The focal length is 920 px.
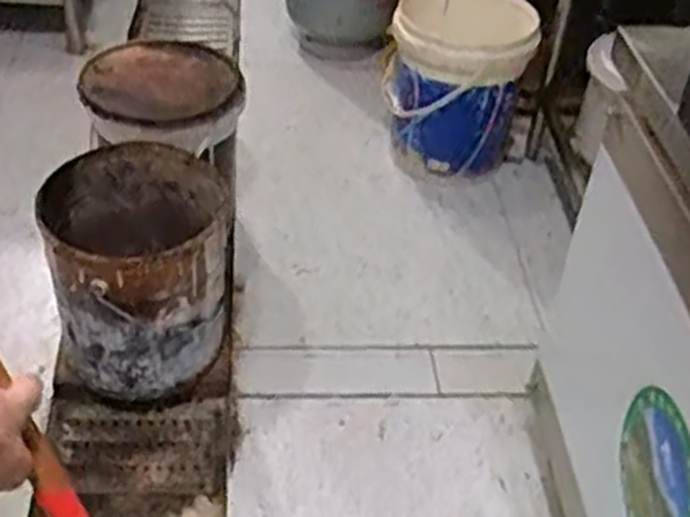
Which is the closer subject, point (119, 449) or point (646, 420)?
point (646, 420)

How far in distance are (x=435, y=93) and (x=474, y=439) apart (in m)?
0.71

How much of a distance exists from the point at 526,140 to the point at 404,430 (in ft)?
2.96

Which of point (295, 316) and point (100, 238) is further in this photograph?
point (295, 316)

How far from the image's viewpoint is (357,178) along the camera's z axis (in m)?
2.07

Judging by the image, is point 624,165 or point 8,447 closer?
point 8,447

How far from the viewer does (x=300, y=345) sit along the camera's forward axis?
1717mm

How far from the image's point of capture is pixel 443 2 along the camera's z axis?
195.0cm

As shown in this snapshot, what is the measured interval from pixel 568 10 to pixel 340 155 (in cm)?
58.5

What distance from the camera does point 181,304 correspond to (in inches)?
55.55

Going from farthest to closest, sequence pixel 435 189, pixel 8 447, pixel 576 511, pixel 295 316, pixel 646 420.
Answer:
1. pixel 435 189
2. pixel 295 316
3. pixel 576 511
4. pixel 646 420
5. pixel 8 447

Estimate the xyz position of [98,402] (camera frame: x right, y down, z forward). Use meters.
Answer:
(-0.419, 0.245, 1.562)

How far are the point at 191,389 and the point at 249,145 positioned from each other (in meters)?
0.67

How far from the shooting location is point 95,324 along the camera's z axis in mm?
1385

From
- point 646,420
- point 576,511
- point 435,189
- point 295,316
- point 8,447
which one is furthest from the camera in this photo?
point 435,189

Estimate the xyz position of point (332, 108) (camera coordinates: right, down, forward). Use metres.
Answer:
(-0.029, -0.358, 2.195)

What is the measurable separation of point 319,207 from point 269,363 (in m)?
0.44

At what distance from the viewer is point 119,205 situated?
1.53m

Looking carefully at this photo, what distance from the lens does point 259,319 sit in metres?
1.76

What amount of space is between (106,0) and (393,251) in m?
1.26

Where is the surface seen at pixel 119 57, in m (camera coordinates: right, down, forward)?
(-0.425, -0.379, 1.735)

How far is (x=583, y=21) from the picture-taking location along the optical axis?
77.69 inches

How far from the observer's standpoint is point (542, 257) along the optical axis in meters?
2.00
